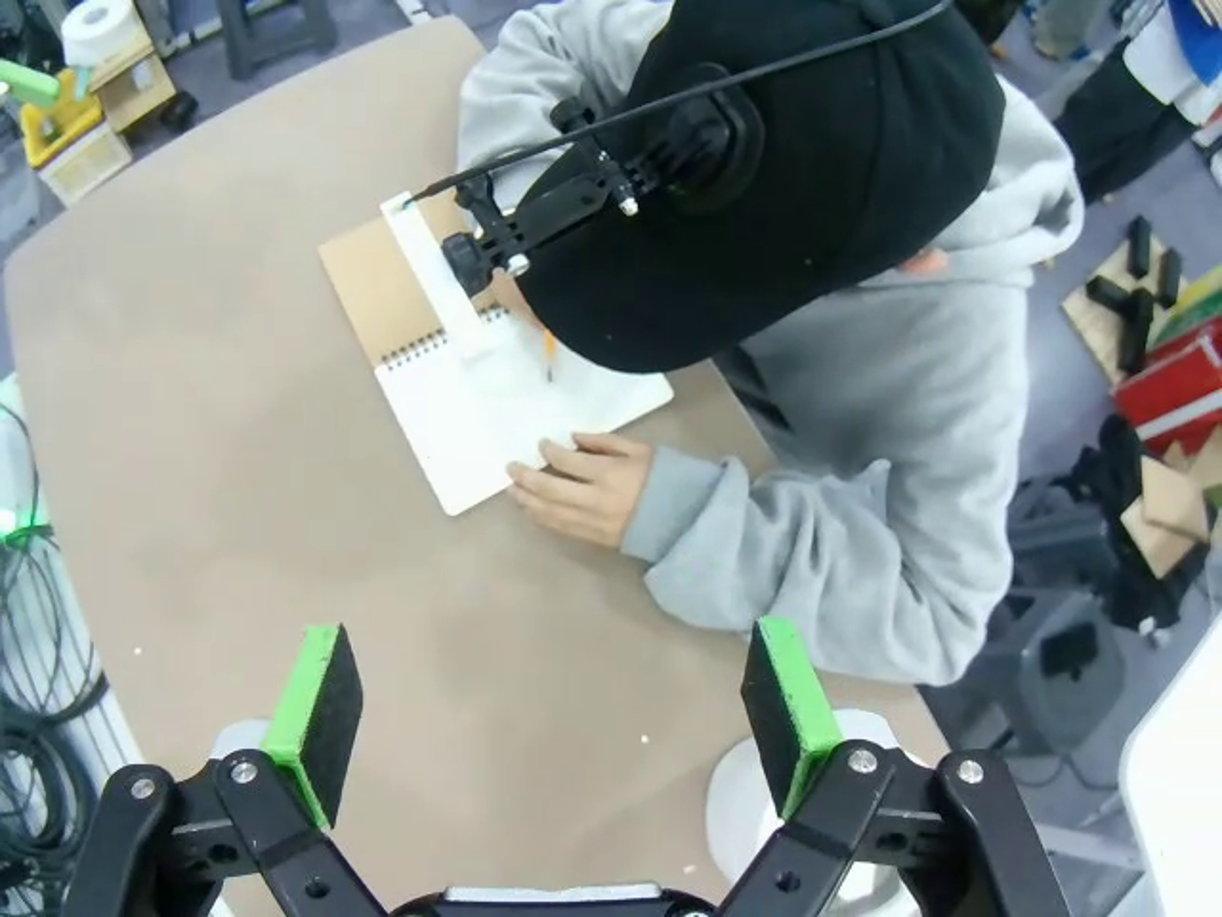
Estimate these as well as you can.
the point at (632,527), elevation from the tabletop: 52 mm
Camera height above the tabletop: 536 mm
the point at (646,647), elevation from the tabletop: 0 mm
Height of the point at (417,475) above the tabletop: 0 mm
